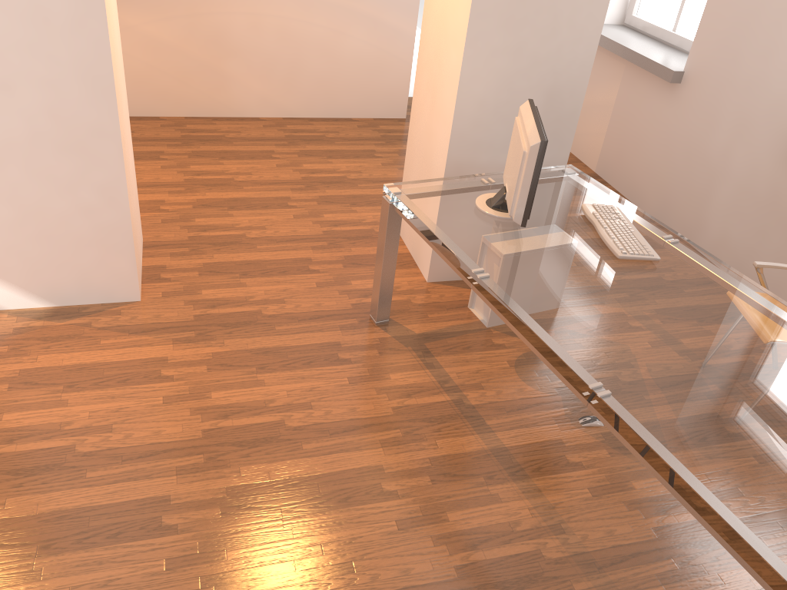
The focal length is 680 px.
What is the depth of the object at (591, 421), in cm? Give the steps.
Endpoints: (579, 422), (601, 421)
Physical span: about 10.2 cm
Apparent span = sqrt((601 - 579)^2 + (422 - 421)^2) = 22 px
Depth = focal length * physical span / apparent span = 680 * 10.2 / 22 = 315.3 cm
